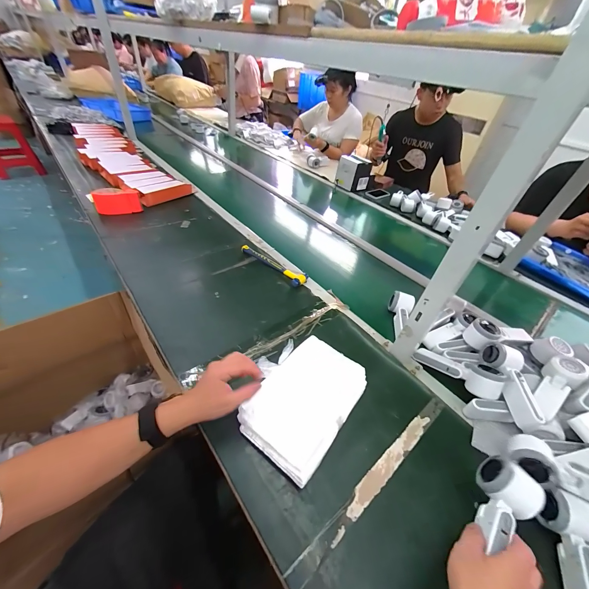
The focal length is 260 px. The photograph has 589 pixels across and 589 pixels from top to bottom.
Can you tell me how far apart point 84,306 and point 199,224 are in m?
0.44

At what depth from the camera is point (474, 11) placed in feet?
1.36

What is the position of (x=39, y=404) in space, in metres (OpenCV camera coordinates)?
(-0.822, 0.354, 0.848)

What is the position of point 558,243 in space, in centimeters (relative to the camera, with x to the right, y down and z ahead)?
(110.5, -21.4, 109.8)

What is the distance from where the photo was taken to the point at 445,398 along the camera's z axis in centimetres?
54.6

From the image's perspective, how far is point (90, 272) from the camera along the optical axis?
1.71 meters

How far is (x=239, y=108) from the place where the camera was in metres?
2.24

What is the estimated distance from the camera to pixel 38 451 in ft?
1.08

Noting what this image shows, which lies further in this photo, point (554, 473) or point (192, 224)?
point (192, 224)

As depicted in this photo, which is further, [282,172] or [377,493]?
[282,172]

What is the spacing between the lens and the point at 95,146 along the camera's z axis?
4.487ft

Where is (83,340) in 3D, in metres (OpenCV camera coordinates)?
(-0.660, 0.143, 0.824)

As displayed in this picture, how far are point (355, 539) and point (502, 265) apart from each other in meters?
1.02

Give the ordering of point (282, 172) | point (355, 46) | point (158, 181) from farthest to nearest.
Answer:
point (282, 172) → point (158, 181) → point (355, 46)

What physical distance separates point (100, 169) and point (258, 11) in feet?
3.23

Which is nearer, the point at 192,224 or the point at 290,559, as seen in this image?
the point at 290,559

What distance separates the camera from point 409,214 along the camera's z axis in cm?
122.9

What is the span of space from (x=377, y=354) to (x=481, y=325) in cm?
24.2

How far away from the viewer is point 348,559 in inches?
13.95

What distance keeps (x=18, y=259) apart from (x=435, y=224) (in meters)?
2.56

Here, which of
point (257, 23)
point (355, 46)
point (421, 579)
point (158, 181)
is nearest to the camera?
point (421, 579)

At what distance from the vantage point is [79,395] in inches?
36.46

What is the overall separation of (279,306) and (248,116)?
233.9 centimetres
